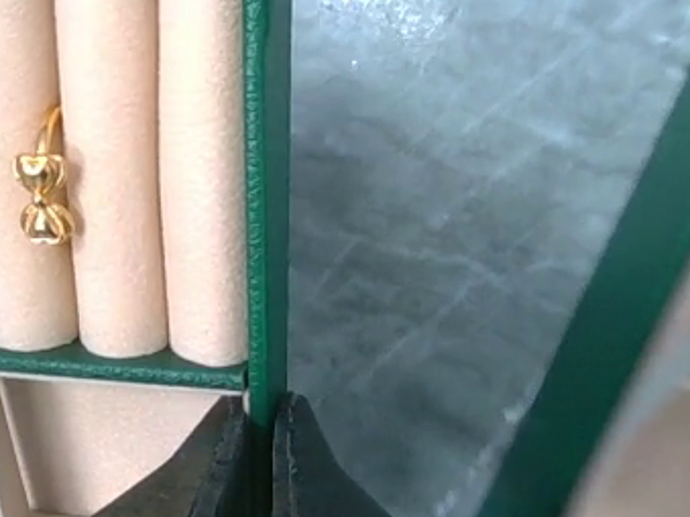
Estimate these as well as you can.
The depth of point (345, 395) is 23.5 centimeters.
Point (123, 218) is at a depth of 12.3 centimeters.
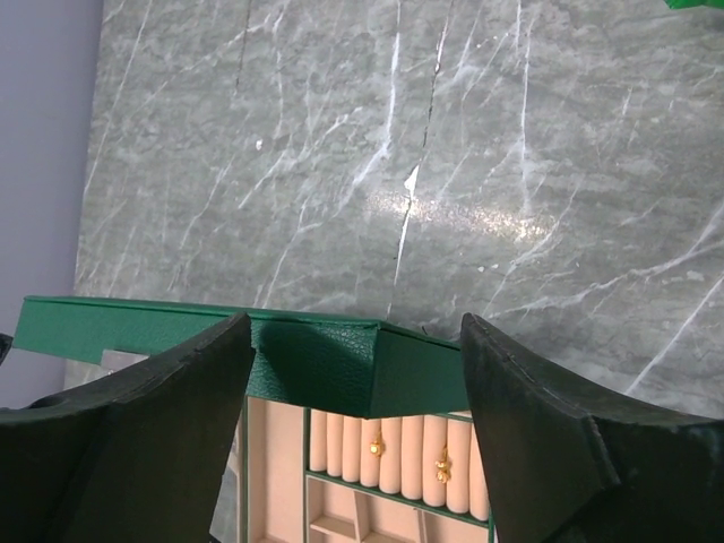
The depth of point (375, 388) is 13.2 centimeters.
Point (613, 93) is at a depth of 28.8 centimeters.
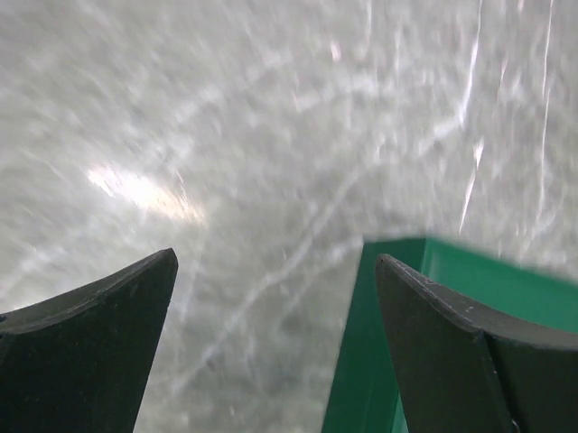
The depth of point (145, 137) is 26.8 centimeters.
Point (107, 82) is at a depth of 26.4 centimeters.
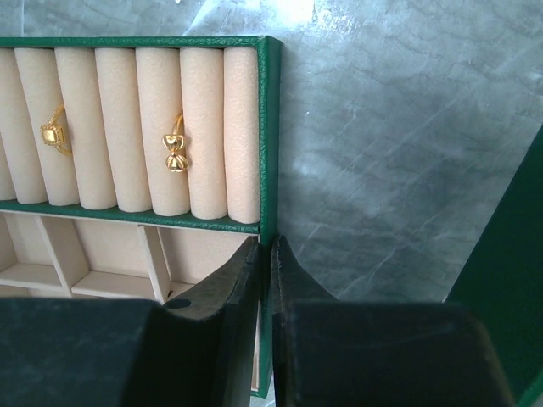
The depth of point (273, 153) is 12.9 centimeters.
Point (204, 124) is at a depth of 11.9 centimeters.
